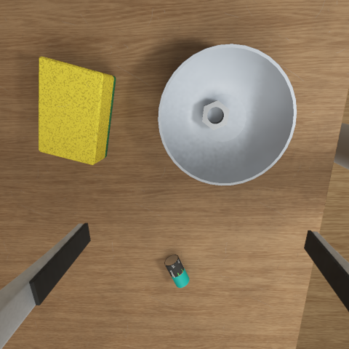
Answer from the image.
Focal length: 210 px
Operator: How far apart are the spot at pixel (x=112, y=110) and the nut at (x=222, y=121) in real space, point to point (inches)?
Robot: 6.0 in
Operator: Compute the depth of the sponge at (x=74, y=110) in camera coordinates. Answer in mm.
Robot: 268 mm
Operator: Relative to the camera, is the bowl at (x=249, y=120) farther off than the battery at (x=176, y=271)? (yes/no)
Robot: no
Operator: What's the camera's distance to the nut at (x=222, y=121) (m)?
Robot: 0.267 m
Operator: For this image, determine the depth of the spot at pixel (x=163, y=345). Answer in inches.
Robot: 18.0 in
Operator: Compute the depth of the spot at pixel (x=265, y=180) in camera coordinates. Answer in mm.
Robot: 307 mm
